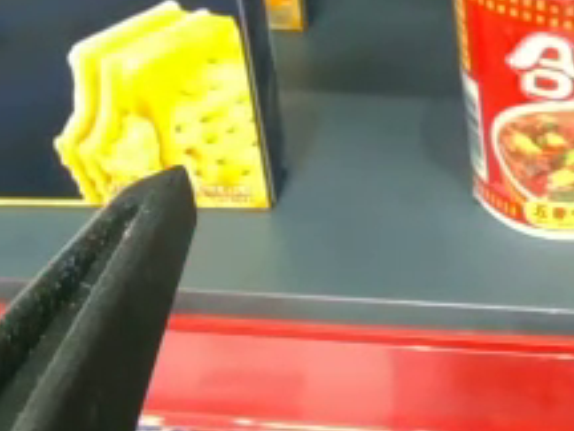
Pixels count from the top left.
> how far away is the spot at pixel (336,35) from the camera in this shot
41.0 centimetres.
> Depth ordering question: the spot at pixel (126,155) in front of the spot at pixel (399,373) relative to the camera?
No.
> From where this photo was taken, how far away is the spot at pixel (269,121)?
It's about 30.5 centimetres away.
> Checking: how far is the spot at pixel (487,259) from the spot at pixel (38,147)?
It's about 16.0 centimetres.
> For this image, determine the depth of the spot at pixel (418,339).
It's roughly 26.8 centimetres from the lens.
